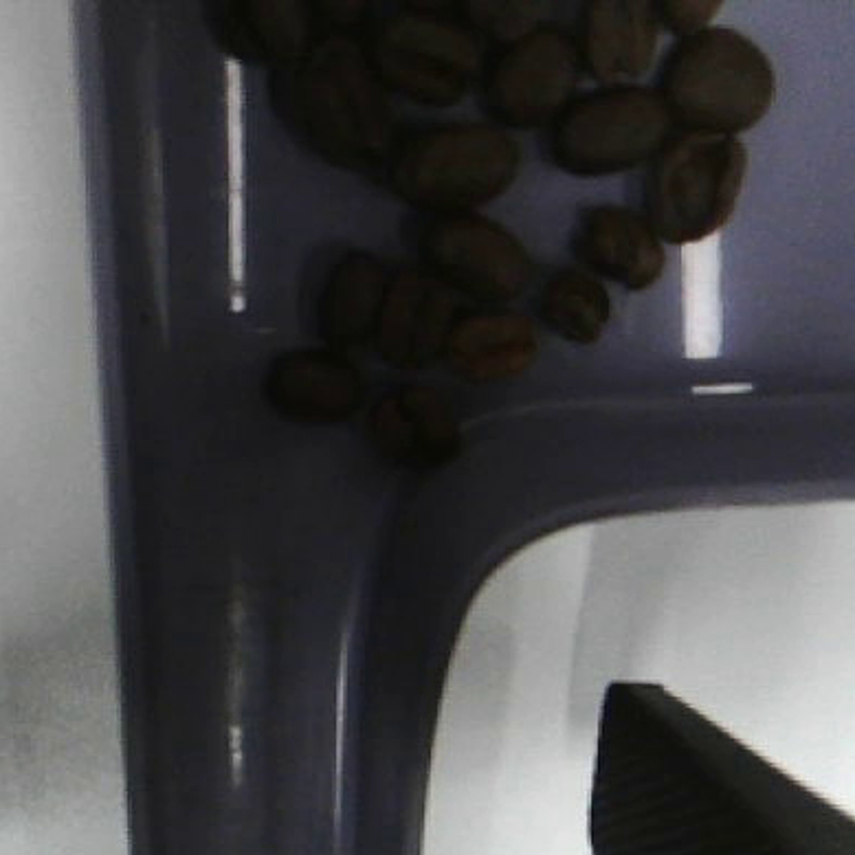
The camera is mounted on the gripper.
The lateral move that lines the hand up with the coffee bean is 2.5 cm to the right.
Looking through the camera, the coffee bean is about 11.8 cm away.
